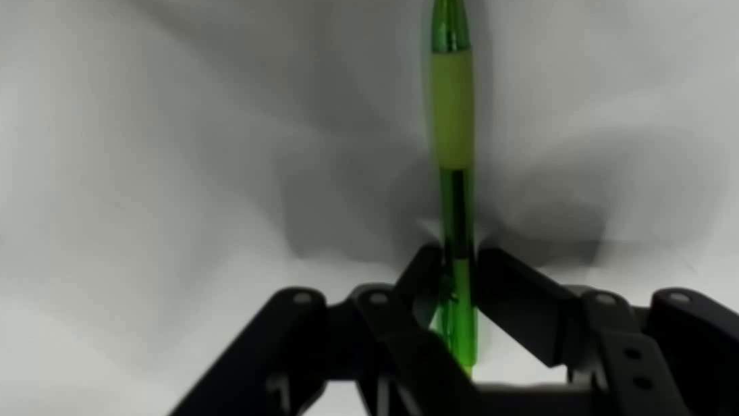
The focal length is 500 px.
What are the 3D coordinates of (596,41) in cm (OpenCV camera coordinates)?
(6.0, -4.4, 13.2)

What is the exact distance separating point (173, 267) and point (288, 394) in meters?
0.10

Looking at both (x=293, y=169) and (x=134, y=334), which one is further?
(x=134, y=334)

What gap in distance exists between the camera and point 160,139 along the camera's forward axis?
0.15 meters

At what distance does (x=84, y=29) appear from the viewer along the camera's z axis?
13.1 centimetres

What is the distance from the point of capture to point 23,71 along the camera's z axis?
0.14m

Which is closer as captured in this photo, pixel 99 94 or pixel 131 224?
pixel 99 94

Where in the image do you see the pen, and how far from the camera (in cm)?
(455, 144), 14.1 cm

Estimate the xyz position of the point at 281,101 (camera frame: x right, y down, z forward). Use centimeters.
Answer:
(-2.5, -3.0, 14.1)

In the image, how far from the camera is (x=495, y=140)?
147 millimetres

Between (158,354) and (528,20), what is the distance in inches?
6.85

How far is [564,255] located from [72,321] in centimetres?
17.9

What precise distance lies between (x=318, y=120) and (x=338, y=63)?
0.057 feet

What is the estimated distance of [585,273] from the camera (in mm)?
172

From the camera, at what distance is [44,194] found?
0.16 metres

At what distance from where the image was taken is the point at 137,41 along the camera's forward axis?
132 mm

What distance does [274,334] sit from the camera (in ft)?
0.35

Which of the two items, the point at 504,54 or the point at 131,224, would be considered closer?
the point at 504,54
